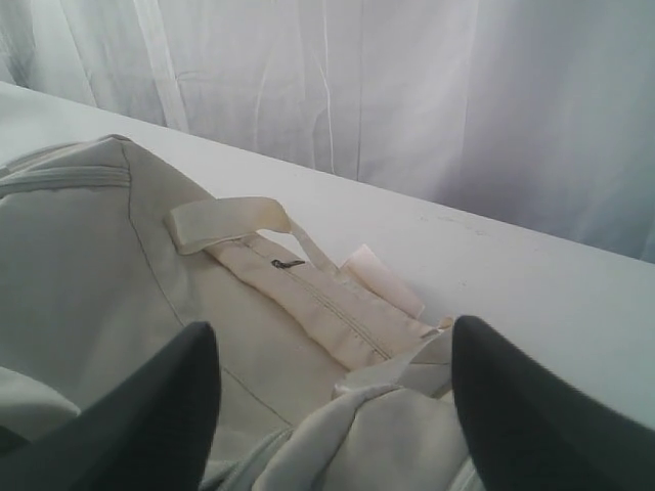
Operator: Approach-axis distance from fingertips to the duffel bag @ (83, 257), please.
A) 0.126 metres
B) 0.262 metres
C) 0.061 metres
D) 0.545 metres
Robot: B) 0.262 metres
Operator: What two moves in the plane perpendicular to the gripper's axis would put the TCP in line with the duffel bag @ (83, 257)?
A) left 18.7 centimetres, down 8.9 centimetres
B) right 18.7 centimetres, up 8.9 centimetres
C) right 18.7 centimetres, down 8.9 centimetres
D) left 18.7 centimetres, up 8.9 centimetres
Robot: A) left 18.7 centimetres, down 8.9 centimetres
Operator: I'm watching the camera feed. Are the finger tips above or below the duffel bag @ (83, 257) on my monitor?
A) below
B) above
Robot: A) below
